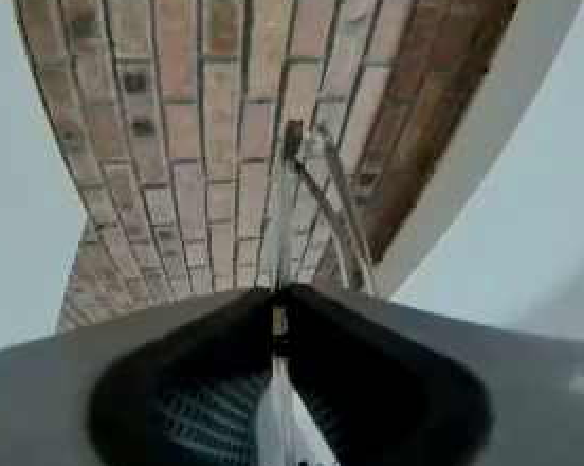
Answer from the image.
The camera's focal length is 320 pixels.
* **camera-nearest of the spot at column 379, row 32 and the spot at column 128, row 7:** the spot at column 128, row 7
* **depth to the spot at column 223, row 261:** 825 mm
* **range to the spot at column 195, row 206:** 625 mm
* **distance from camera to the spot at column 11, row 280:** 367 mm
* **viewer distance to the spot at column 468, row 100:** 521 mm
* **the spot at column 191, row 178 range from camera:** 557 mm
